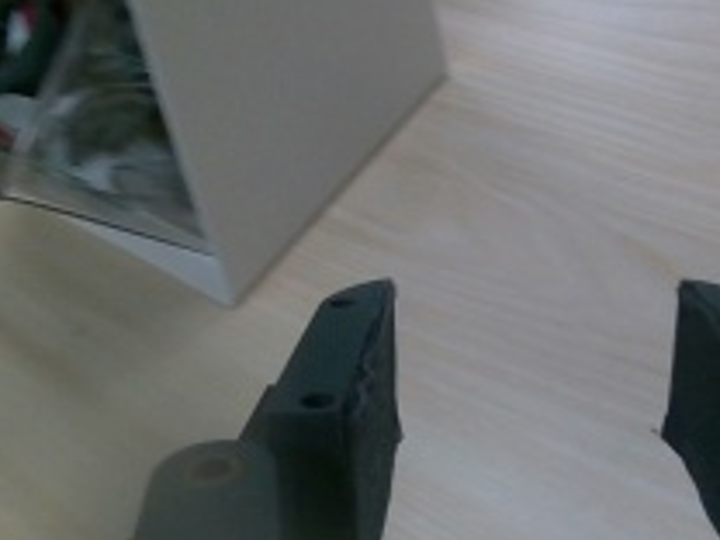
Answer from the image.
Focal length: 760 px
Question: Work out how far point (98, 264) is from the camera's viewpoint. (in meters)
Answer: 0.280 meters

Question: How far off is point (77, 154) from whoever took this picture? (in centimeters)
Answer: 22.0 centimeters

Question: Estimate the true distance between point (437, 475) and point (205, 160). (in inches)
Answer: 4.2 inches

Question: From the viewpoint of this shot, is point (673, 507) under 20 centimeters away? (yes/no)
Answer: yes

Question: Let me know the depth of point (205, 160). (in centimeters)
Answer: 21.7 centimeters

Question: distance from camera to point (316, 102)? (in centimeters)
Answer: 24.4 centimeters

